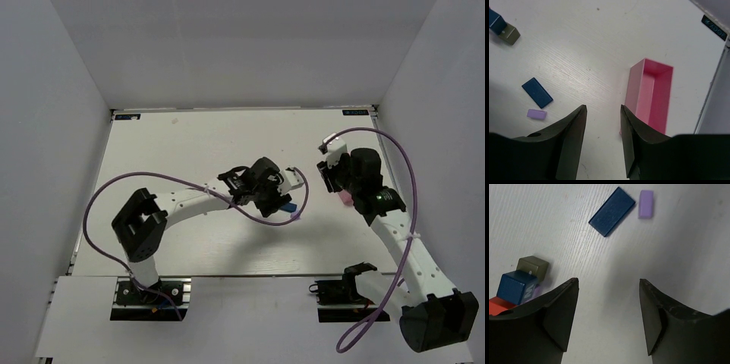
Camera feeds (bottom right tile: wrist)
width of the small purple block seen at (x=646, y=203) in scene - 0.017 m.
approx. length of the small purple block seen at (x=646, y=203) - 0.032 m.
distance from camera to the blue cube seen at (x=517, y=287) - 0.191 m.
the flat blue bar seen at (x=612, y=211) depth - 0.217 m.
